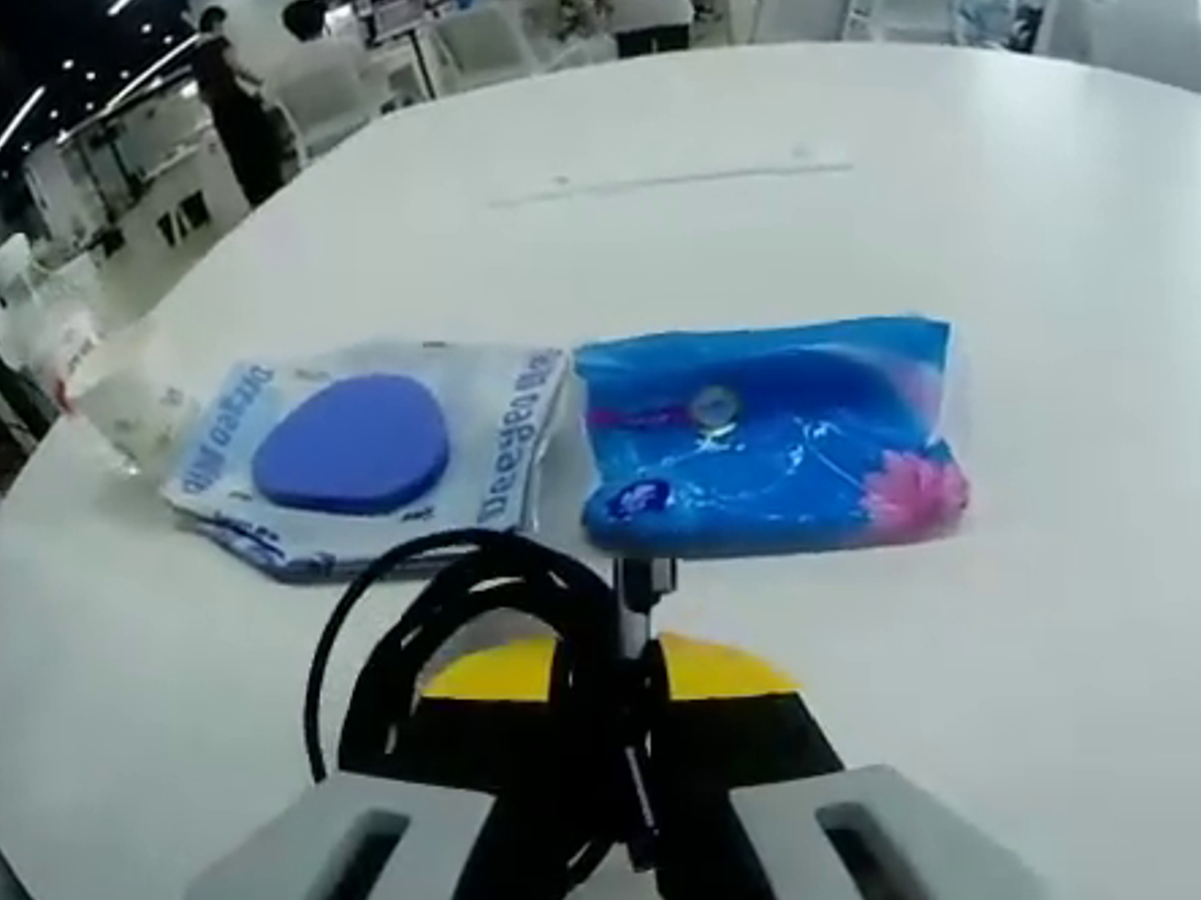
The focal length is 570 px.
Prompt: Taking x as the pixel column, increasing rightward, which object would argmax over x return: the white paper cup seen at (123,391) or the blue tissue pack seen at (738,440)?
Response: the blue tissue pack

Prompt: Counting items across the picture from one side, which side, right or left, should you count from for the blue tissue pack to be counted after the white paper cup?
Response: left

